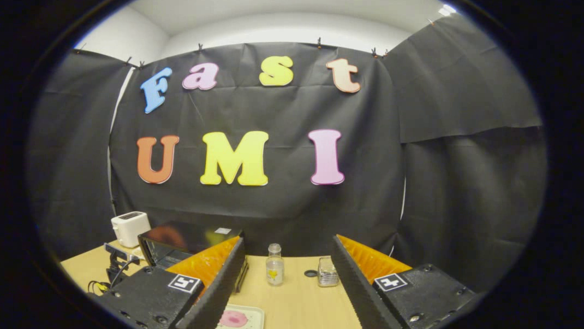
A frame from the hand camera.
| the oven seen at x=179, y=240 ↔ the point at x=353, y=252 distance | 58.1 cm |
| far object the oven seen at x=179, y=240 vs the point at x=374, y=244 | The point at x=374, y=244 |
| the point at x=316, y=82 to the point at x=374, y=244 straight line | 105.3 cm |
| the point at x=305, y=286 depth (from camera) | 46.2 cm |
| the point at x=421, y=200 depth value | 62.7 cm |
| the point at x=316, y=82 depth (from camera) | 87.7 cm |
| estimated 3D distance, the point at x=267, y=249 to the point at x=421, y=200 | 79.7 cm |
